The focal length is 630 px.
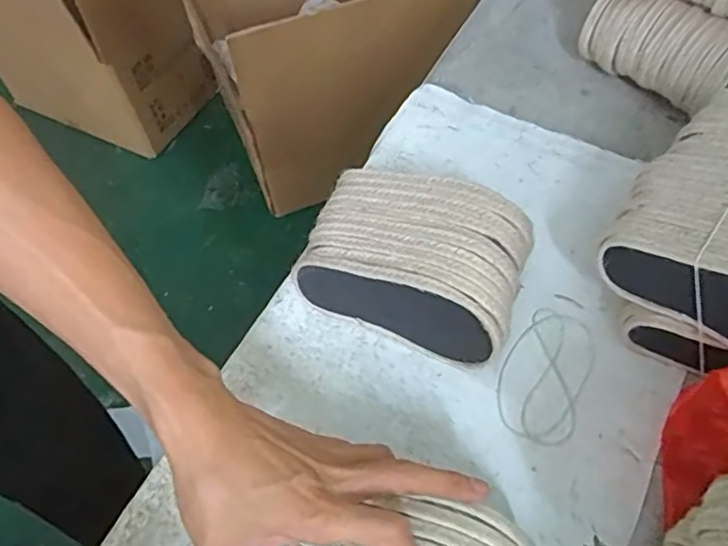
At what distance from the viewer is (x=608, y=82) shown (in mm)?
631

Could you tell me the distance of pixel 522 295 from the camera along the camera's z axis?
0.517 metres

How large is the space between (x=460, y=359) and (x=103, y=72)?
1095mm

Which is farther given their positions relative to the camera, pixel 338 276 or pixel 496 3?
pixel 496 3

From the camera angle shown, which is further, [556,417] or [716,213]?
[556,417]

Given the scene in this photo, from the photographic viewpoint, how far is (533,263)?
1.743ft

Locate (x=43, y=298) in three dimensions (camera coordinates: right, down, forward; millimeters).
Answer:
(-165, 13, 330)

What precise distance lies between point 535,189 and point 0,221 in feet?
1.397

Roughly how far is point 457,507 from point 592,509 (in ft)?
0.375

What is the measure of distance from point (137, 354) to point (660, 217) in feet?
1.129

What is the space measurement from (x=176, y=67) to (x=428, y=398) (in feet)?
3.756

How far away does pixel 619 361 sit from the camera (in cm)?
47.6

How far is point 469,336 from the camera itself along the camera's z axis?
45.6 centimetres

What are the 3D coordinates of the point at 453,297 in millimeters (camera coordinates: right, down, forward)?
(63, 17, 444)

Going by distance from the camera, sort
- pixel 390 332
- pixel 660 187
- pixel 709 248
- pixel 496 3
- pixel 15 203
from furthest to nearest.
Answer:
pixel 496 3 > pixel 390 332 > pixel 660 187 > pixel 709 248 > pixel 15 203

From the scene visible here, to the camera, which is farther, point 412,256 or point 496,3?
point 496,3

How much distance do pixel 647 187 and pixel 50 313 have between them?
0.395 m

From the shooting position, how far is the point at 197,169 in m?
1.475

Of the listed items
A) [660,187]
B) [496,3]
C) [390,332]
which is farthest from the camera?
[496,3]

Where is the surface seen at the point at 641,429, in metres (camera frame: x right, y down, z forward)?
(0.198, 0.112, 0.447)

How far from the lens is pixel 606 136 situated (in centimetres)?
59.3

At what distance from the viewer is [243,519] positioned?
336mm

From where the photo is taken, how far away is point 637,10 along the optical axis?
0.590 meters
